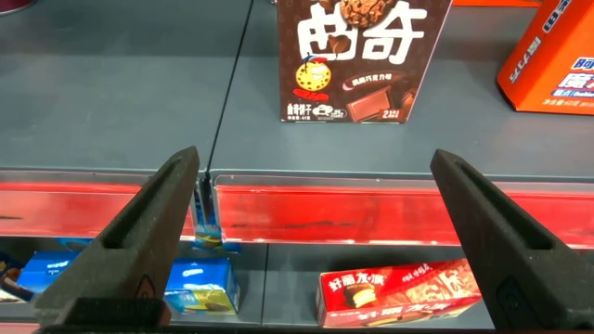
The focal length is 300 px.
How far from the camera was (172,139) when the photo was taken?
20.4 centimetres

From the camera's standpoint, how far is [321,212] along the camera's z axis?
19.0 cm

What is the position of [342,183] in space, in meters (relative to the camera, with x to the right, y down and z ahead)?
(0.028, 0.010, 0.182)

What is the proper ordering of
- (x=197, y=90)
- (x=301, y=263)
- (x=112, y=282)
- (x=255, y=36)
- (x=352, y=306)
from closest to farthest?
(x=112, y=282) < (x=197, y=90) < (x=255, y=36) < (x=352, y=306) < (x=301, y=263)

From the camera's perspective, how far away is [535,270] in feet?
0.229

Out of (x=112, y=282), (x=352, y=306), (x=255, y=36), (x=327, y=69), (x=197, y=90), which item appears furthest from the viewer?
(x=352, y=306)

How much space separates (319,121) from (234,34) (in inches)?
5.69

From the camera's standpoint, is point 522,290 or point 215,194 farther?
point 215,194

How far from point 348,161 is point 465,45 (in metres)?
0.178

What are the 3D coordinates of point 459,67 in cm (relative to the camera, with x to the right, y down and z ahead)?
(13.6, -8.3, 25.0)

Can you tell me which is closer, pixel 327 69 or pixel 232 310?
pixel 327 69

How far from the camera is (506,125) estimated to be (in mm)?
209

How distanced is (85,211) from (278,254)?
0.387m

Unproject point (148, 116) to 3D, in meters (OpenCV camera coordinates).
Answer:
(-0.107, -0.036, 0.219)

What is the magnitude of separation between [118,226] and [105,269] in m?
0.014

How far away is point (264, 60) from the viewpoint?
26.0 cm

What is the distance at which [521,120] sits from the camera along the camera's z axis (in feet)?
0.696

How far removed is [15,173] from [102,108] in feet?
0.226

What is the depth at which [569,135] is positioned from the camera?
202 mm

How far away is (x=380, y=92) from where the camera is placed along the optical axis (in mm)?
193

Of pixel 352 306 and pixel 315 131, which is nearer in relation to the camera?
pixel 315 131

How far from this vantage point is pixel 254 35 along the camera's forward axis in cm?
28.3

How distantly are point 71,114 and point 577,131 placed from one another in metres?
0.359
